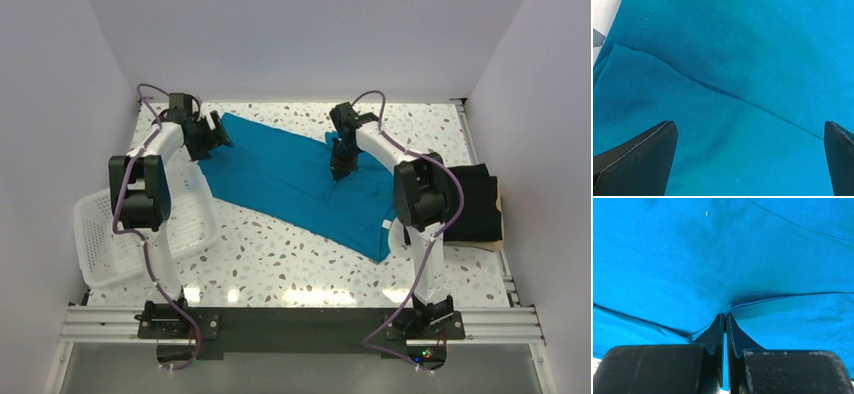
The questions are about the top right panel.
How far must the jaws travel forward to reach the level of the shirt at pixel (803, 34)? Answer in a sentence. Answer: Only counting the approach direction, the shirt at pixel (803, 34) is forward of the fingertip plane by 78mm.
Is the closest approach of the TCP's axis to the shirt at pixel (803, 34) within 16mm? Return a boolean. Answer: false
